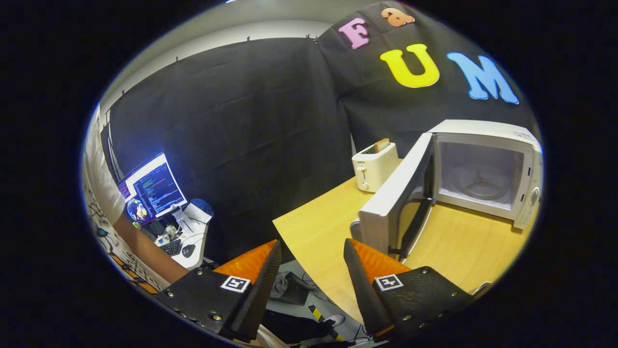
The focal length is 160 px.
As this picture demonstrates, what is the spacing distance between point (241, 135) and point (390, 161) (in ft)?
2.414

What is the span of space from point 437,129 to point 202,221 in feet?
3.590

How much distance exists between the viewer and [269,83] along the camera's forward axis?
728 millimetres

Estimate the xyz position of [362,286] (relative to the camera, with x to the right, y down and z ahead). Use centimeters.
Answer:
(3.0, 7.5, 7.2)

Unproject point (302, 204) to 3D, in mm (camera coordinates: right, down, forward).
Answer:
(-68, 173, 995)

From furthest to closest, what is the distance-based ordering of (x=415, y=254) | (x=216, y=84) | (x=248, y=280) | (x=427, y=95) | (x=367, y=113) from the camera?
(x=367, y=113) > (x=216, y=84) > (x=427, y=95) > (x=415, y=254) > (x=248, y=280)

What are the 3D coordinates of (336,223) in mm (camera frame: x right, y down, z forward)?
(77, 160, 498)

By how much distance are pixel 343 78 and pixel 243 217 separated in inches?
48.49

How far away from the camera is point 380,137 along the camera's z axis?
891 millimetres

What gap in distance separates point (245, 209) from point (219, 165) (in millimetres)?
322

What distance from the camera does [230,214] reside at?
812 mm

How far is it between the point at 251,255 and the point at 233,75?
39.44 inches

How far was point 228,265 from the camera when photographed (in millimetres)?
86

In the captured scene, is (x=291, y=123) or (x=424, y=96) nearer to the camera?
(x=424, y=96)

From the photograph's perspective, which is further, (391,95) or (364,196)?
(391,95)

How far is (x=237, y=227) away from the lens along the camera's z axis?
2.778 ft

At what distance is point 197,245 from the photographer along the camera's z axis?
0.480m

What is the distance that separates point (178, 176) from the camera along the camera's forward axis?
24.91 inches

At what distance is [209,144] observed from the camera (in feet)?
2.232

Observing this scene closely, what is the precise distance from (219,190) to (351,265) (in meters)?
0.850

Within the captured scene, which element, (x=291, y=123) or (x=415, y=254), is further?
(x=291, y=123)

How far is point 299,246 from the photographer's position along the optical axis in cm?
44.5

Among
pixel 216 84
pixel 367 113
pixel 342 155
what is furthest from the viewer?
pixel 342 155
